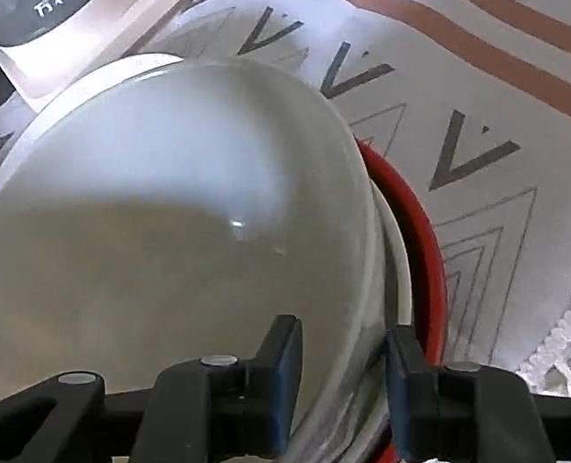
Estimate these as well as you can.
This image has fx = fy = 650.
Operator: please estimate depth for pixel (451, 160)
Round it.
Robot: 29 centimetres
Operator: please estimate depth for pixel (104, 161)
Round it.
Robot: 20 centimetres
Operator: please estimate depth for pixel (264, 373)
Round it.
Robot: 10 centimetres
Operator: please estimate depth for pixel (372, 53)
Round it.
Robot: 34 centimetres
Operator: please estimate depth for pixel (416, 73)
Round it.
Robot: 32 centimetres
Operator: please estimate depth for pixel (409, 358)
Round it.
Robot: 11 centimetres
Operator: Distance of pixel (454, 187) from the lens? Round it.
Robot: 28 centimetres
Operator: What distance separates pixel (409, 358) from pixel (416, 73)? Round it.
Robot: 24 centimetres
